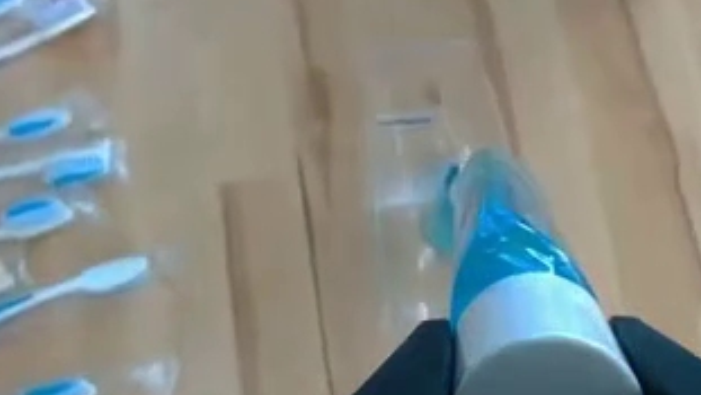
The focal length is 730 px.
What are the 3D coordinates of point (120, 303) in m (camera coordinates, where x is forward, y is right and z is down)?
(0.395, -0.115, 0.055)

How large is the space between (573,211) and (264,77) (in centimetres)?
19.4

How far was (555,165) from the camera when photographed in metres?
0.43

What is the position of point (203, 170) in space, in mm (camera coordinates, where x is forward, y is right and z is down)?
(416, -77, -14)

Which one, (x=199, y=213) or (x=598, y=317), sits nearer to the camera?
(x=598, y=317)

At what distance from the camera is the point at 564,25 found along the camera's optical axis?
45.3 centimetres

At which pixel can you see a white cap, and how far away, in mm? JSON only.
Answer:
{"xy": [515, 321], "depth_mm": 85}

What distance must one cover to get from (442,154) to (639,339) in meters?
0.34

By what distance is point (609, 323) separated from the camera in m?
0.10

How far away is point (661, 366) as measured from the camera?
8.2 centimetres

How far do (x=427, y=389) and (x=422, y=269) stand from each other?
33.0cm

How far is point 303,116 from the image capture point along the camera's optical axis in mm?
428

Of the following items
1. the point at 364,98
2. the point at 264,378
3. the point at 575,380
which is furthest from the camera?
the point at 364,98

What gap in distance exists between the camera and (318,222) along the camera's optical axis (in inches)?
16.21

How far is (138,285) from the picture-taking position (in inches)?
15.66

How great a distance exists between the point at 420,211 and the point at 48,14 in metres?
0.23

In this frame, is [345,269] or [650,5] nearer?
[345,269]

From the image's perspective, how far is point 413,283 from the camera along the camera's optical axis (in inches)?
15.93
